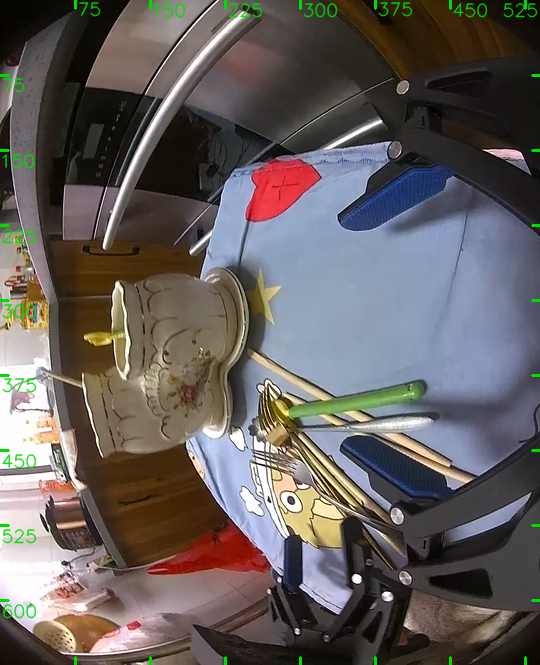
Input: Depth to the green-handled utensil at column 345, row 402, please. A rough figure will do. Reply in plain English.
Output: The estimated depth of the green-handled utensil at column 345, row 402 from the camera is 16 centimetres.
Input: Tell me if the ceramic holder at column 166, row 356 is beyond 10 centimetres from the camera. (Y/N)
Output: Y.
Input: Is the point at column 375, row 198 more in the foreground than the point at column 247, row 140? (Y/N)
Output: Y.
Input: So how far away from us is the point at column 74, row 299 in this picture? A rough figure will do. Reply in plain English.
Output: Looking through the camera, the point at column 74, row 299 is about 76 centimetres away.
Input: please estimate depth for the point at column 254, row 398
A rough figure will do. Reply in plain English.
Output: Along the camera's viewing axis, the point at column 254, row 398 is 25 centimetres out.
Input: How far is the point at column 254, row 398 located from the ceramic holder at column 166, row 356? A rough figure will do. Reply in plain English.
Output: Going straight from the point at column 254, row 398 to the ceramic holder at column 166, row 356 covers 10 centimetres.
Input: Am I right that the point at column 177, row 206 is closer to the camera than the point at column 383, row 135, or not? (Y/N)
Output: N.
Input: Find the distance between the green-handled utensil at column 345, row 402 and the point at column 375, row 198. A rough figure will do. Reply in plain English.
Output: The point at column 375, row 198 lies at a distance from the green-handled utensil at column 345, row 402 of about 12 centimetres.
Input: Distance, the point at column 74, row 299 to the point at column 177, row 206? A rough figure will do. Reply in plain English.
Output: In the real scene, the point at column 74, row 299 and the point at column 177, row 206 are separated by 68 centimetres, point to point.
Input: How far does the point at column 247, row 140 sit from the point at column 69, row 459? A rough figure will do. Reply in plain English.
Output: The segment joining the point at column 69, row 459 and the point at column 247, row 140 has a length of 106 centimetres.
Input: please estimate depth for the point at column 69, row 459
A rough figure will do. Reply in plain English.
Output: In this image, the depth of the point at column 69, row 459 is roughly 62 centimetres.
